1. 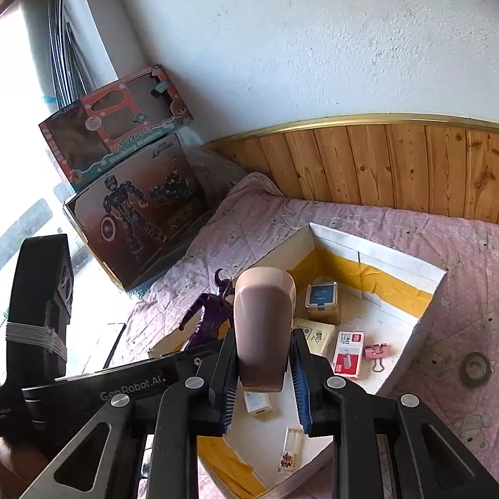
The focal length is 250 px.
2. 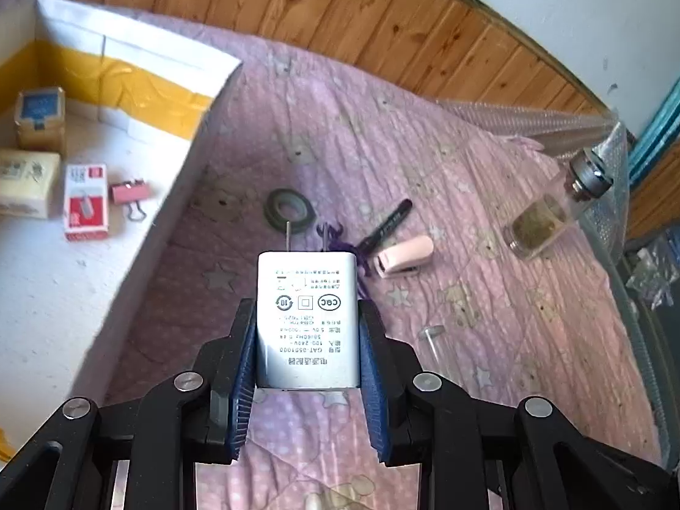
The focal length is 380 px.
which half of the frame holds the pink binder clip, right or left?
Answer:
Left
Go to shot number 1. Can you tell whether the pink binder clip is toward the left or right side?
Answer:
Right
